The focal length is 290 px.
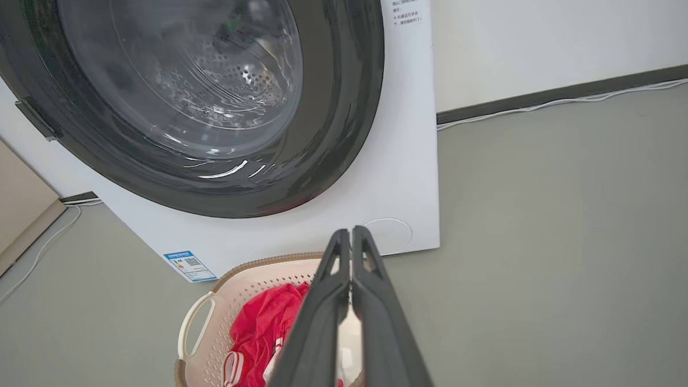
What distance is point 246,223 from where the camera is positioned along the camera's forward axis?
0.587m

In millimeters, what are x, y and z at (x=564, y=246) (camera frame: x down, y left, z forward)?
(111, -466, 579)

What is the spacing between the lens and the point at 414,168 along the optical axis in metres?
0.511

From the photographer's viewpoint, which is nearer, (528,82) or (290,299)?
(290,299)

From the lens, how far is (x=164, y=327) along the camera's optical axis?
0.670 metres

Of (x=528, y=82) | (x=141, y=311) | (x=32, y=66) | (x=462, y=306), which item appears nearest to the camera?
(x=32, y=66)

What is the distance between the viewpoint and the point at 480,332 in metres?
0.484

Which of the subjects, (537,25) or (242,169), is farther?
(537,25)

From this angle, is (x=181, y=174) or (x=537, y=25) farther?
(x=537, y=25)

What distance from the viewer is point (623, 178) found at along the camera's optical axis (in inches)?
27.03

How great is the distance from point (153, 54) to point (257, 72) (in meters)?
0.155

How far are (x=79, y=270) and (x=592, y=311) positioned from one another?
4.741 ft

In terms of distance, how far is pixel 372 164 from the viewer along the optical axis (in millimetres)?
501

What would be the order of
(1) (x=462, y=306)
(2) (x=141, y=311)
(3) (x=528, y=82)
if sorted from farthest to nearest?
(3) (x=528, y=82)
(2) (x=141, y=311)
(1) (x=462, y=306)

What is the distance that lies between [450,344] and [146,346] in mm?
677

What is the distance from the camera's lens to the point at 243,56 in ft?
1.397

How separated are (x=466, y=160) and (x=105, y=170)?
905 mm

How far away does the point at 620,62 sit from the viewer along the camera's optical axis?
1005 millimetres

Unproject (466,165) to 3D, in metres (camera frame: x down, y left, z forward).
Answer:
(-0.088, -0.384, 0.889)

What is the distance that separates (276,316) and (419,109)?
424mm

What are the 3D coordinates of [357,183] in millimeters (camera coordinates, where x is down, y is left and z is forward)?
(-17, -25, 528)

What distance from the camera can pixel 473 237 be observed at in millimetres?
658

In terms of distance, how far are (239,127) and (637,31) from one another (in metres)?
1.340
